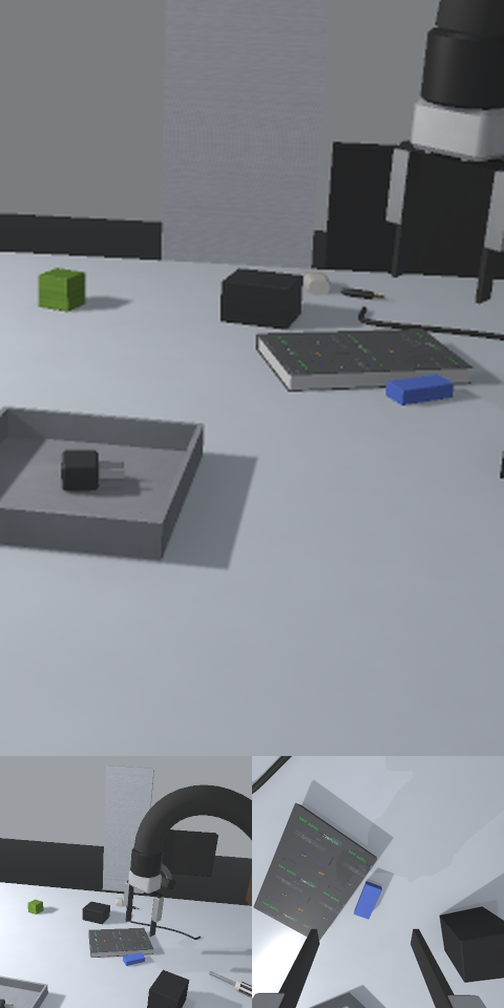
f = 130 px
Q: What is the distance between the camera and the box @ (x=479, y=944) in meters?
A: 0.156m
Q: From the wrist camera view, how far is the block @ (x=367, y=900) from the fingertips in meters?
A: 0.081m
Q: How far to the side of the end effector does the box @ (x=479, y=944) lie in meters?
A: right: 0.136m
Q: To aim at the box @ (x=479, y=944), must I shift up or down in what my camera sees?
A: down
